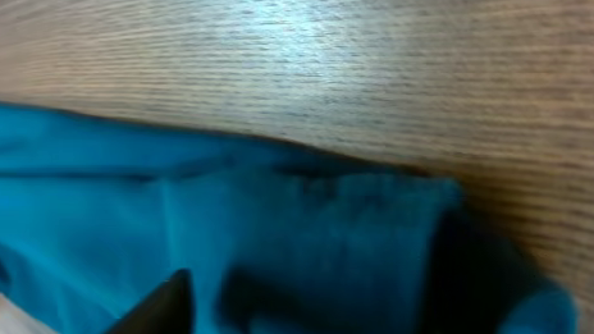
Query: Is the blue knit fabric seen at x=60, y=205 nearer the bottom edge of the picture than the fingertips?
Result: no
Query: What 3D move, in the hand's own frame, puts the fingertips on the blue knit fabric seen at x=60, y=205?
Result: 12.0 cm left, 4.5 cm down and 10.2 cm forward
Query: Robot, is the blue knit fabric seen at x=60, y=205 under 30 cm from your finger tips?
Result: yes
